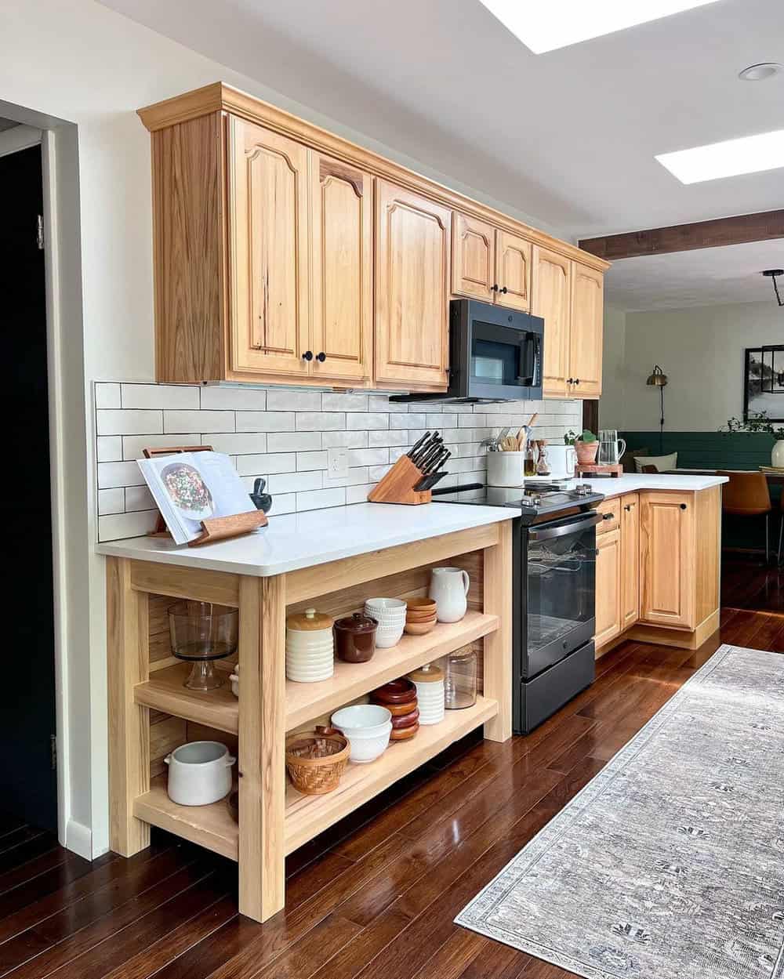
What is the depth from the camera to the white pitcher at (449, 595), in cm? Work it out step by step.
Edges: (449, 567), (449, 623)
Real size parallel to the image plane ≈ 21.5 cm
Size in pixels = 623 - 567 = 56 px
Focal length ≈ 800 px
Distance from the camera = focal length * real size / size in pixels = 800 * 21.5 / 56 = 307.1 cm
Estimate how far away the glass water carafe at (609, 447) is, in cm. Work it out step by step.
Edges: (611, 429), (611, 465)
Real size parallel to the image plane ≈ 22.7 cm
Size in pixels = 465 - 429 = 36 px
Distance from the camera = focal length * real size / size in pixels = 800 * 22.7 / 36 = 504.4 cm
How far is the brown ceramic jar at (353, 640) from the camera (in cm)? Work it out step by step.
Edges: (355, 612), (355, 663)
Real size parallel to the image plane ≈ 16.2 cm
Size in pixels = 663 - 612 = 51 px
Distance from the camera = focal length * real size / size in pixels = 800 * 16.2 / 51 = 254.1 cm
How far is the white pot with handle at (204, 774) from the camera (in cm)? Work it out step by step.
Edges: (164, 762), (235, 762)
Real size parallel to the image plane ≈ 20.1 cm
Size in pixels = 235 - 164 = 71 px
Distance from the camera = focal length * real size / size in pixels = 800 * 20.1 / 71 = 226.5 cm
